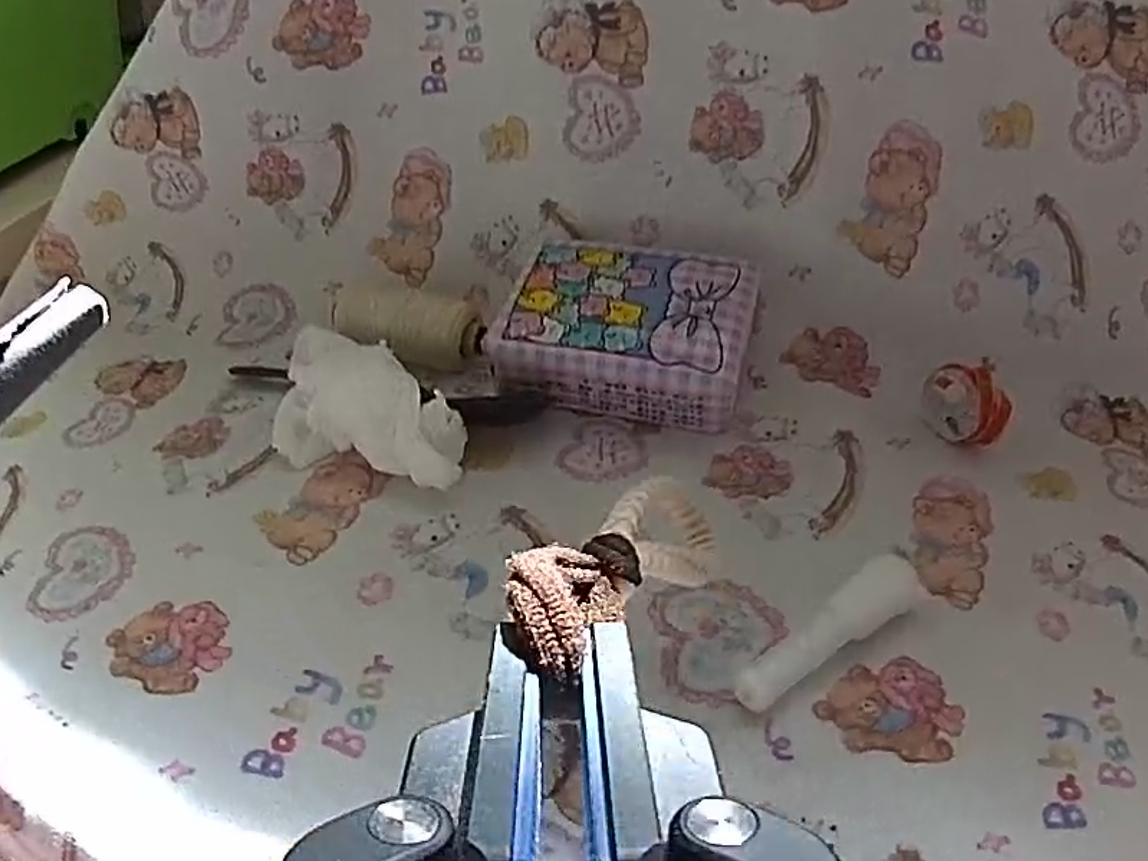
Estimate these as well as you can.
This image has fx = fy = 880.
Question: If the crumpled white tissue located at (369, 416) and the white cylinder located at (834, 621) were both pushed leftward across the camera's view, which of the white cylinder located at (834, 621) or the crumpled white tissue located at (369, 416) would be in the lead?
A. the white cylinder B. the crumpled white tissue
Answer: B.

Question: Sweeping your eyes across the image from left to right, which do you reach first, the crumpled white tissue located at (369, 416) or the white cylinder located at (834, 621)?
A. the white cylinder B. the crumpled white tissue
Answer: B.

Question: Would the small orange toy located at (963, 398) sit on the right once the photo is rotated through 180 degrees?
A. yes B. no
Answer: B.

